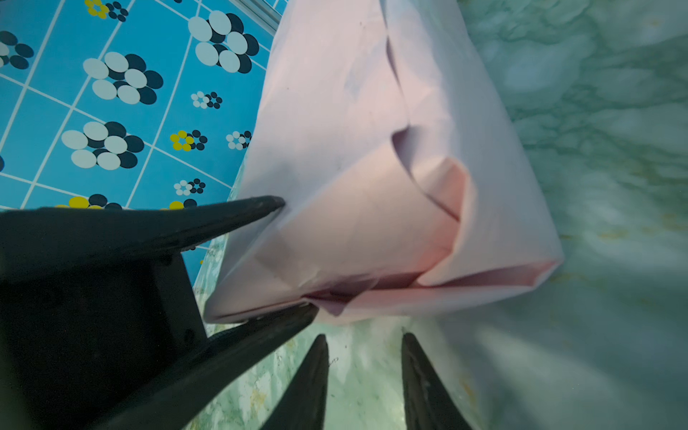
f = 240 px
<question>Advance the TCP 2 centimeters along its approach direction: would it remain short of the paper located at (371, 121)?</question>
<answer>No.</answer>
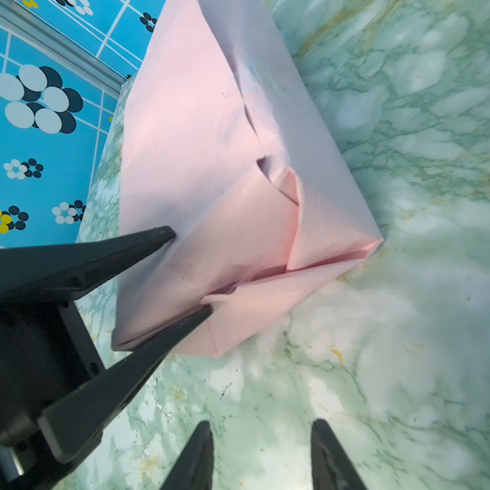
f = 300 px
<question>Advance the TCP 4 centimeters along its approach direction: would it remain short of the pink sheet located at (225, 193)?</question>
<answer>Yes.</answer>
